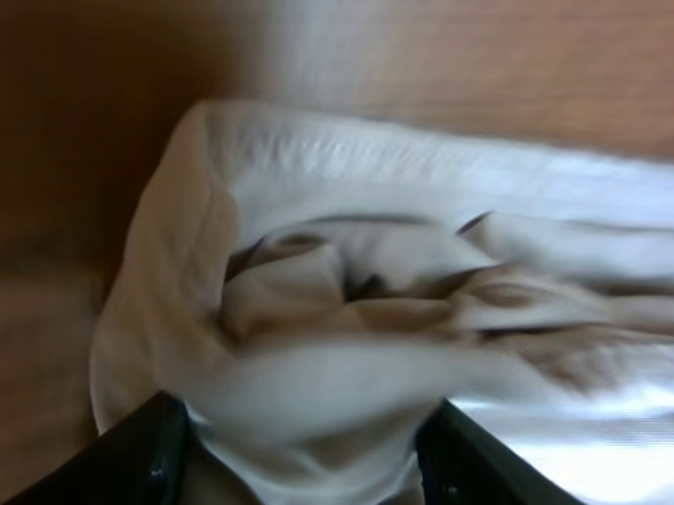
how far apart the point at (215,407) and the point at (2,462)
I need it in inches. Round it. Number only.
3
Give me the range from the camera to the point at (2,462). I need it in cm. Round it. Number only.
11
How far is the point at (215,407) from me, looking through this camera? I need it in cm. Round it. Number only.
8
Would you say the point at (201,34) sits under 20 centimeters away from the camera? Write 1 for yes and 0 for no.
1
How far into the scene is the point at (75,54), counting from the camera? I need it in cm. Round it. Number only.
8
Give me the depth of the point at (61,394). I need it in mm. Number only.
111
